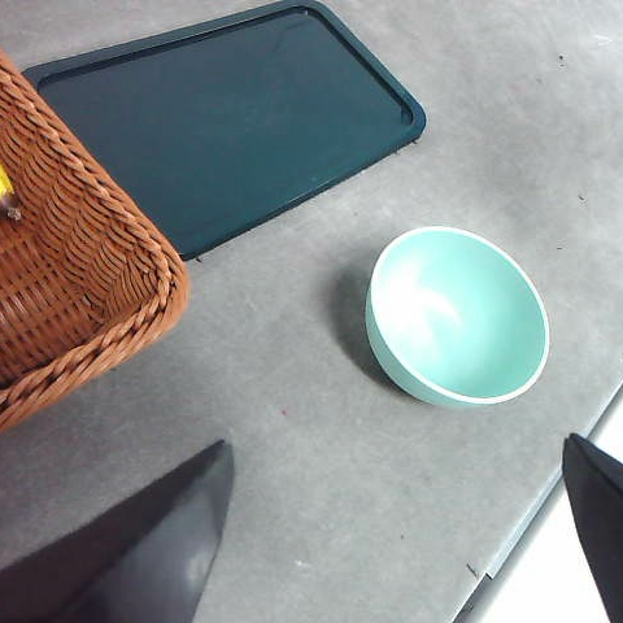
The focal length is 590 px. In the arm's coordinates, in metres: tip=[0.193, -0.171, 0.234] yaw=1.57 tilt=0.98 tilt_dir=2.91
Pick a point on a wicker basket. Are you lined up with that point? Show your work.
Wicker basket: at (81, 282)
Where the gripper would land if it went straight down: (266, 601)
Gap right in the picture ≈ -0.121 m
Gap up in the picture ≈ 0.148 m
Picture right, in the arm's axes = (cos(yaw), sin(yaw)) = (cos(1.57), sin(1.57)) = (0.001, 1.000)
Picture up, in the arm's axes = (-sin(yaw), cos(yaw)) = (-1.000, 0.001)
Move = gap right × picture right + gap up × picture up = -0.121 × (0.001, 1.000) + 0.148 × (-1.000, 0.001) = (-0.148, -0.121) m
Target = tip + move = (0.193, -0.171) + (-0.148, -0.121) = (0.045, -0.292) m
Length of the move = √((-0.148)² + (-0.121)²) = 0.191 m
Lined up (within 0.02 m)? 0.191 ≥ 0.02, so no
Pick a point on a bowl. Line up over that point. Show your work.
Bowl: at (456, 317)
Where the gripper would land if it went straight down: (266, 601)
Gap right in the picture ≈ 0.111 m
Gap up in the picture ≈ 0.187 m
Picture right, in the arm's axes = (cos(yaw), sin(yaw)) = (cos(1.57), sin(1.57)) = (0.001, 1.000)
Picture up, in the arm's axes = (-sin(yaw), cos(yaw)) = (-1.000, 0.001)
Move = gap right × picture right + gap up × picture up = 0.111 × (0.001, 1.000) + 0.187 × (-1.000, 0.001) = (-0.187, 0.111) m
Target = tip + move = (0.193, -0.171) + (-0.187, 0.111) = (0.006, -0.060) m
Length of the move = √((-0.187)² + 0.111²) = 0.217 m
Lined up already (within 0.02 m)? 0.217 ≥ 0.02, so no
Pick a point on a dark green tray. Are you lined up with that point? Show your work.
Dark green tray: at (225, 120)
Where the gripper would land if it went straight down: (266, 601)
Gap right in the picture ≈ -0.069 m
Gap up in the picture ≈ 0.305 m
Picture right, in the arm's axes = (cos(yaw), sin(yaw)) = (cos(1.57), sin(1.57)) = (0.001, 1.000)
Picture up, in the arm's axes = (-sin(yaw), cos(yaw)) = (-1.000, 0.001)
Move = gap right × picture right + gap up × picture up = -0.069 × (0.001, 1.000) + 0.305 × (-1.000, 0.001) = (-0.305, -0.069) m
Target = tip + move = (0.193, -0.171) + (-0.305, -0.069) = (-0.112, -0.240) m
Length of the move = √((-0.305)² + (-0.069)²) = 0.313 m
Lined up (within 0.02 m)? 0.313 ≥ 0.02, so no
